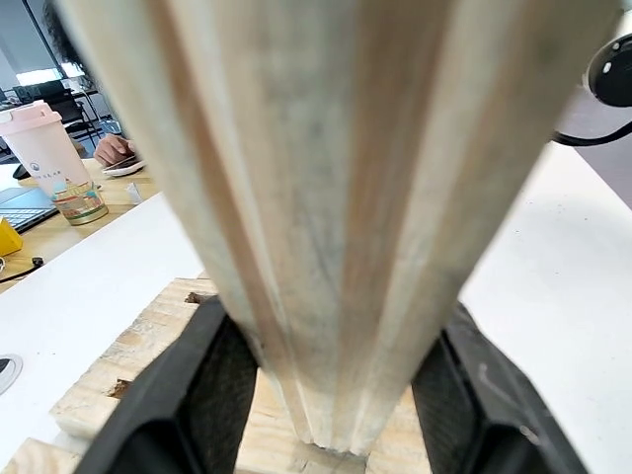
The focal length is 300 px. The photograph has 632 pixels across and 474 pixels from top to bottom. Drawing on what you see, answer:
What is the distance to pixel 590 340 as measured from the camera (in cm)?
20.8

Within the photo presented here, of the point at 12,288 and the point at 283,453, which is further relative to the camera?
the point at 12,288

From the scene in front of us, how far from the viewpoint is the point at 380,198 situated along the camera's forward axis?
0.150ft

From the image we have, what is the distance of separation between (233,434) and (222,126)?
0.212 feet

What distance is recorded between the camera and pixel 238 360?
0.227 feet

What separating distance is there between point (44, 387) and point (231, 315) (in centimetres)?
27.3

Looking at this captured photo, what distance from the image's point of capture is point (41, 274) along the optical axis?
359 millimetres

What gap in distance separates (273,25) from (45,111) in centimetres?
63.5

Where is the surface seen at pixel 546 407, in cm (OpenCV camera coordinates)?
(4.2, 2.8, 5.7)

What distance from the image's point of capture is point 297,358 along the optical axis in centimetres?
7.1

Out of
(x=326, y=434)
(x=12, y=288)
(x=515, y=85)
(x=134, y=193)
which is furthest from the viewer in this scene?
(x=134, y=193)

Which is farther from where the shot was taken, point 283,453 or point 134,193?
point 134,193

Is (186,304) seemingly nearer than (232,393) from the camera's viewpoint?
No

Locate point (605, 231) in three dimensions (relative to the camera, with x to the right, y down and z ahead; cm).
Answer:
(28.1, -2.8, 29.7)

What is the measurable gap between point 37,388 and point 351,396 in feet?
0.939

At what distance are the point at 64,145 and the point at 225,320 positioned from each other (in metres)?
0.625

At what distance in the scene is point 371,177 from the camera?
1.74 inches

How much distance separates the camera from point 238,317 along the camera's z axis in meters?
0.066

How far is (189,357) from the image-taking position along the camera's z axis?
5.9cm

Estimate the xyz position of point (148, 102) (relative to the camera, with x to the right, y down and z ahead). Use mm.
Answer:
(-24, -21, 40)

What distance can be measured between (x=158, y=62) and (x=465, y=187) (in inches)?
1.73

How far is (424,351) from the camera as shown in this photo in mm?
65

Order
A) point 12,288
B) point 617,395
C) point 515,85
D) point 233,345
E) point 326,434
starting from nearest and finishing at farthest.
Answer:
point 515,85 < point 233,345 < point 326,434 < point 617,395 < point 12,288
